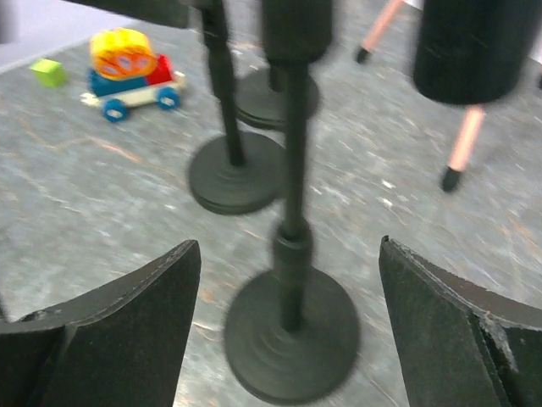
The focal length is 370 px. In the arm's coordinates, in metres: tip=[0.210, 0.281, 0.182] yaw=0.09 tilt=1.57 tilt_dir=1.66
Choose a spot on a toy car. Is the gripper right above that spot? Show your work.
Toy car: at (131, 71)
Going straight down, the gripper lands at: (290, 358)
Gap right in the picture ≈ -0.183 m
Gap up in the picture ≈ 0.302 m
Picture right, in the arm's axes = (cos(yaw), sin(yaw)) = (cos(0.09), sin(0.09)) = (0.996, 0.090)
Picture up, in the arm's axes = (-sin(yaw), cos(yaw)) = (-0.090, 0.996)
Move = gap right · picture right + gap up · picture up = -0.183 · (0.996, 0.090) + 0.302 · (-0.090, 0.996) = (-0.209, 0.284) m
New position = tip + move = (0.210, 0.281) + (-0.209, 0.284) = (0.001, 0.565) m
Distance to move = √((-0.209)² + 0.284²) = 0.353 m
Lined up (within 0.02 m)? 0.353 ≥ 0.02, so no
